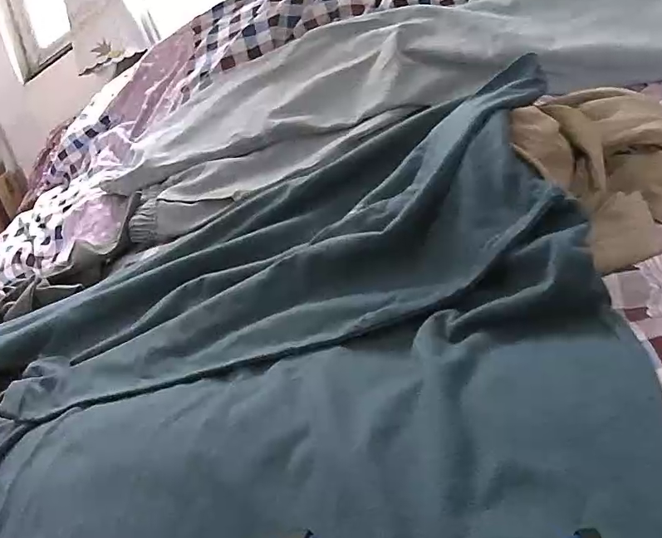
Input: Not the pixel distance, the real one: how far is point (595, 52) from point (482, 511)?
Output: Somewhere around 616 millimeters.
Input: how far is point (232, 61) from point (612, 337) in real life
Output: Approximately 842 millimeters.
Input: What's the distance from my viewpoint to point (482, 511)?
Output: Approximately 163 millimeters.
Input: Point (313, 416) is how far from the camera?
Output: Somewhere near 243 millimeters.
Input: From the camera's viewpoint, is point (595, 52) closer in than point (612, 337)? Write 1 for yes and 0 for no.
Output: 0
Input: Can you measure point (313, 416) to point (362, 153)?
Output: 288 millimeters or so.
